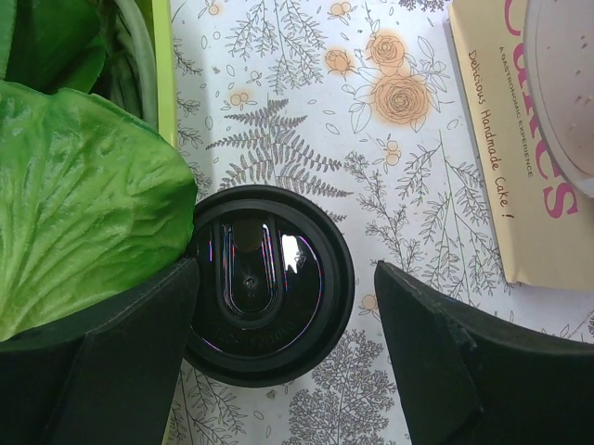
### Point (310, 314) from point (102, 418), distance? (in millimetres)
94

### Point (187, 158) from point (233, 349), distance? (in millimetres)
160

### Point (56, 162) from point (448, 115), distance? (in millimetres)
257

### Please tell me the depth of point (310, 314) as seen from the camera. (in millimetres)
157

### Depth-wise, which is further back, point (448, 115) or point (102, 418)?
point (448, 115)

### Who's farther from the camera here, point (56, 162) or point (271, 178)?
point (271, 178)

### closest to cam between point (187, 158) and point (233, 349)?
point (233, 349)

